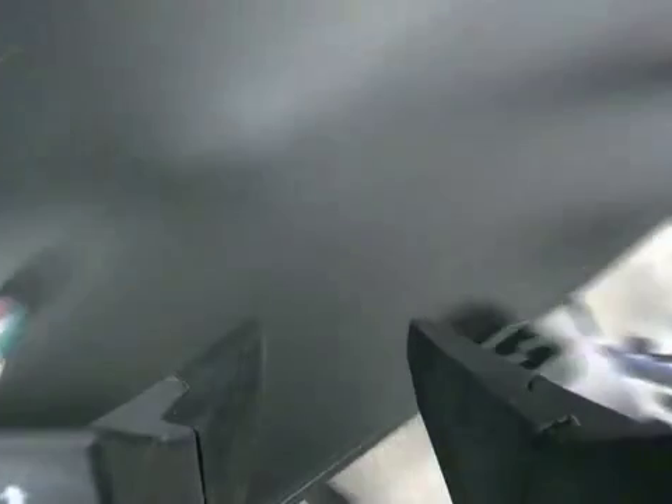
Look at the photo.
- pixel (317, 140) camera distance: 0.270 m
- camera-nearest of pixel (438, 426) and pixel (587, 413): pixel (587, 413)
- nearer the camera, pixel (472, 27) or pixel (161, 200): pixel (161, 200)
- true distance pixel (438, 426) to pixel (317, 140): 0.208 m
- pixel (367, 279) z distance from camera: 0.309 m
- pixel (587, 413) ↔ pixel (517, 165) distance: 0.294 m
- depth at pixel (517, 165): 0.331 m
